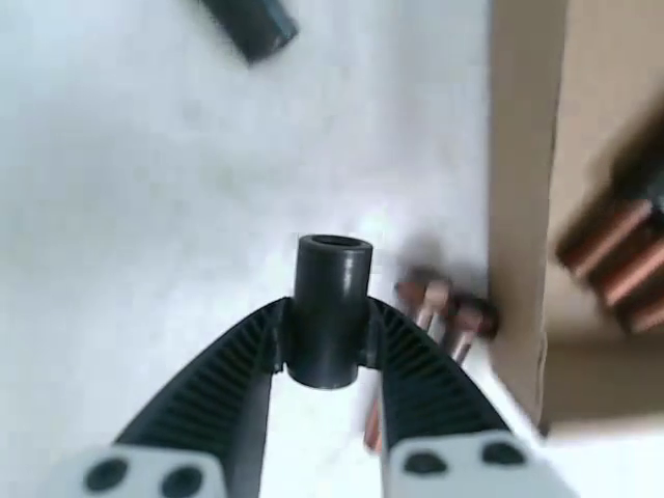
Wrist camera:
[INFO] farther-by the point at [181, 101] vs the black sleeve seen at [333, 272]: 25 mm
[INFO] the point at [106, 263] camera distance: 149 mm
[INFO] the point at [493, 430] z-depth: 85 mm
